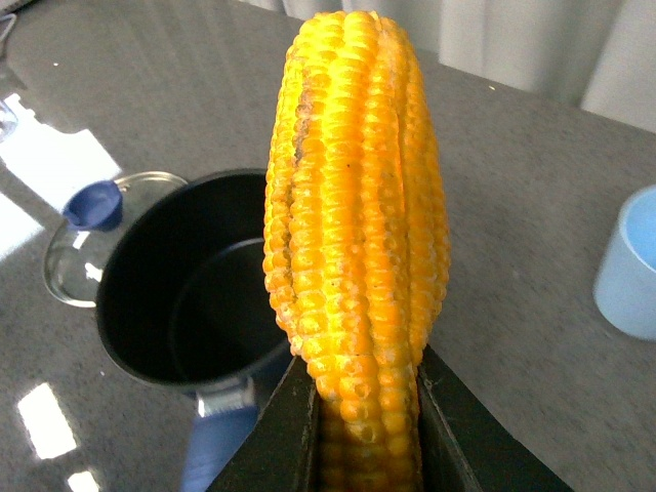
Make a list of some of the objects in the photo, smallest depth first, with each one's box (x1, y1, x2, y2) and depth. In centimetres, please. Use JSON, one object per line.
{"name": "light blue cup", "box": [593, 186, 656, 340], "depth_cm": 24.7}
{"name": "black pot", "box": [96, 170, 291, 475], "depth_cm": 35.5}
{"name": "glass pot lid", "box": [44, 171, 188, 308], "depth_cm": 42.2}

